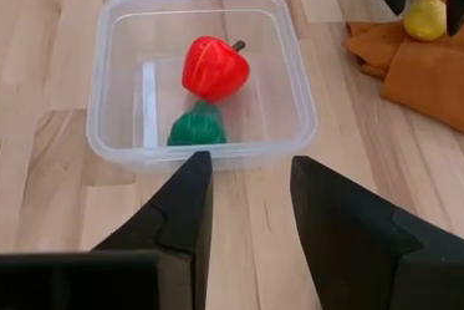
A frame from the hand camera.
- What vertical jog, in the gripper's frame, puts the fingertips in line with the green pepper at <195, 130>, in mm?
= down: 75
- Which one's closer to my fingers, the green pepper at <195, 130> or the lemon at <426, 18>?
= green pepper
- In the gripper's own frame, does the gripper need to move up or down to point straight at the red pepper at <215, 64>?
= down
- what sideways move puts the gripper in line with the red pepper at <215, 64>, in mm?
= left: 6
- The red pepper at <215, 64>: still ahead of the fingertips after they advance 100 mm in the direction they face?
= yep
